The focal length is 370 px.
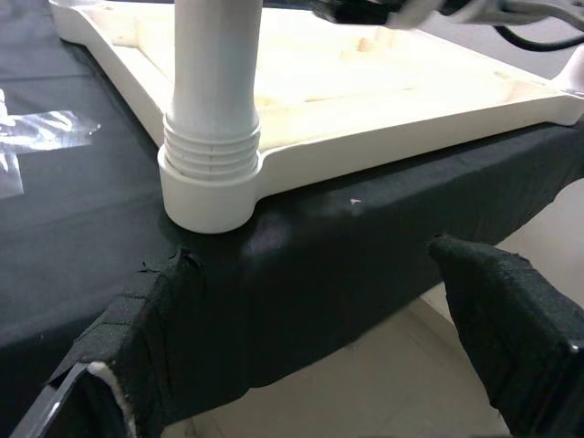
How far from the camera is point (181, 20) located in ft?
0.439

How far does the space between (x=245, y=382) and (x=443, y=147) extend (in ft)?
0.677

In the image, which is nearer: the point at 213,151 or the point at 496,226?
the point at 213,151

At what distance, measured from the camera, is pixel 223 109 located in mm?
150

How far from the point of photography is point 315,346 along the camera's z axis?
0.710ft

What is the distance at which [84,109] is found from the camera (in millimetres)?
259

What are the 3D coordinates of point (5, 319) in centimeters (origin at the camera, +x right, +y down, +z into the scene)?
(-10.7, 3.8, 13.6)

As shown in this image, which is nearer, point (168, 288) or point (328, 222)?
point (168, 288)

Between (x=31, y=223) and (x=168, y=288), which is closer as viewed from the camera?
(x=168, y=288)

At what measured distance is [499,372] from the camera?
7.4 centimetres

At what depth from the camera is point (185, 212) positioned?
0.175m

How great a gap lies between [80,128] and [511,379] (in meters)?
0.265

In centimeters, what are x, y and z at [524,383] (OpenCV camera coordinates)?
(4.2, 3.1, 6.8)

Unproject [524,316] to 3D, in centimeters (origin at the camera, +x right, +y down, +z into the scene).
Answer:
(4.2, 1.8, 6.8)

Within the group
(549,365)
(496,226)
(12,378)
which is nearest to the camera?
(549,365)

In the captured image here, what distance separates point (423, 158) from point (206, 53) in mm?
174

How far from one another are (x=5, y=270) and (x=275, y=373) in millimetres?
144

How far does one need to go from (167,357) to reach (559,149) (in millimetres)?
396

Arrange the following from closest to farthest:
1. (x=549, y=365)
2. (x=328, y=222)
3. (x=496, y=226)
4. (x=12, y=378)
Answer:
(x=549, y=365) → (x=12, y=378) → (x=328, y=222) → (x=496, y=226)

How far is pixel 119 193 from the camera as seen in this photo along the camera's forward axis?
0.199 meters

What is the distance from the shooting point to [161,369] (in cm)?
7.5

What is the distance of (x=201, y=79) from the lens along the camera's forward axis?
0.467 ft

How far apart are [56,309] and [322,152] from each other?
0.446 ft
